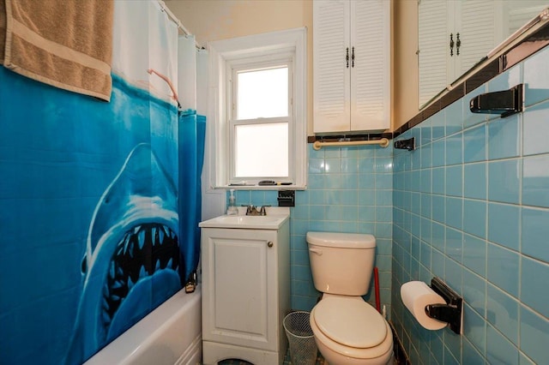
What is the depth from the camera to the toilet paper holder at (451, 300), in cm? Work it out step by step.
Opposite edges: (434, 277), (460, 334)
Physical size across the line of sight ≈ 21.0 cm
Size in pixels = sqrt((460 - 434)^2 + (334 - 277)^2) = 63 px
Focal length ≈ 210 px
Depth = focal length * physical size / size in pixels = 210 * 21.0 / 63 = 70.0 cm
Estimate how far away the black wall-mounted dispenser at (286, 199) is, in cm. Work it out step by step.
Opposite edges: (277, 198), (295, 198)
Physical size across the line of sight ≈ 13.6 cm
Size in pixels = 295 - 277 = 18 px
Depth = focal length * physical size / size in pixels = 210 * 13.6 / 18 = 158.7 cm
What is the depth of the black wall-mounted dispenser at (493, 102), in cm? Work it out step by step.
Opposite edges: (470, 111), (523, 97)
Physical size across the line of sight ≈ 12.5 cm
Size in pixels = sqrt((523 - 470)^2 + (111 - 97)^2) = 55 px
Depth = focal length * physical size / size in pixels = 210 * 12.5 / 55 = 47.7 cm
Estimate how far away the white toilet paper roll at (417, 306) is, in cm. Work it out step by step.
Opposite edges: (407, 282), (443, 328)
Physical size across the line of sight ≈ 20.7 cm
Size in pixels = sqrt((443 - 407)^2 + (328 - 282)^2) = 58 px
Depth = focal length * physical size / size in pixels = 210 * 20.7 / 58 = 74.9 cm
